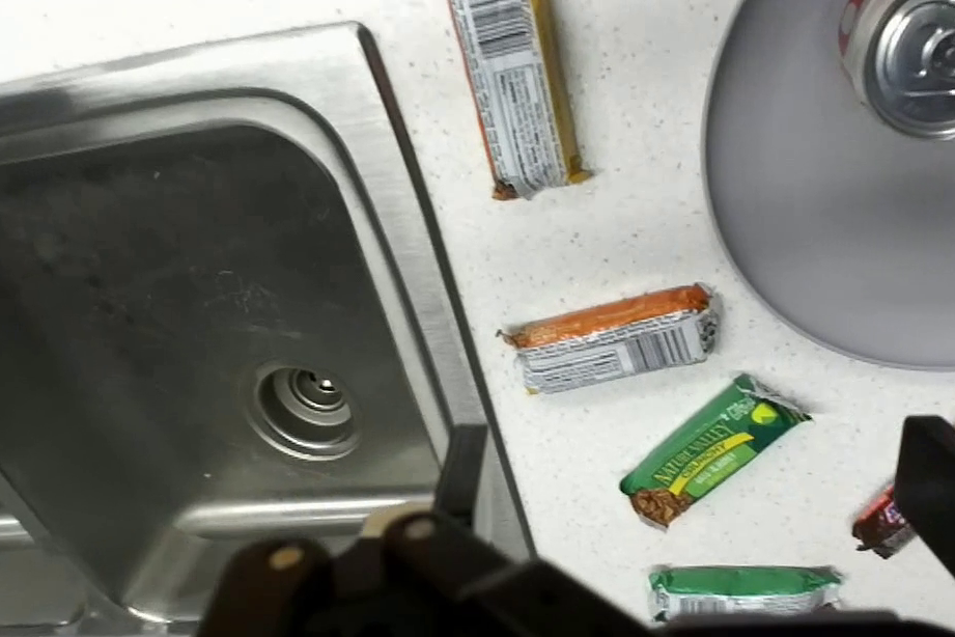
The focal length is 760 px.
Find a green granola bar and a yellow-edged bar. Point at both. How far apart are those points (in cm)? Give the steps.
Green granola bar: pixel (711, 451), depth ≈ 45.8 cm
Yellow-edged bar: pixel (516, 99), depth ≈ 34.5 cm
Gap across the image ≈ 20.5 cm
Depth gap = 45.8 − 34.5 = 11.3 cm
Straight-line distance = √(gap across the image² + depth gap²) = √(20.5² + 11.3²) = 23.4 cm
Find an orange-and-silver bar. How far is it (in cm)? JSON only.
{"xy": [613, 340], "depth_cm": 40.8}
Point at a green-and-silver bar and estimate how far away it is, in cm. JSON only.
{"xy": [742, 590], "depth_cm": 53.3}
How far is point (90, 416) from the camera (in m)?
0.561
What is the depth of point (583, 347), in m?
0.413
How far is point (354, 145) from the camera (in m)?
0.393
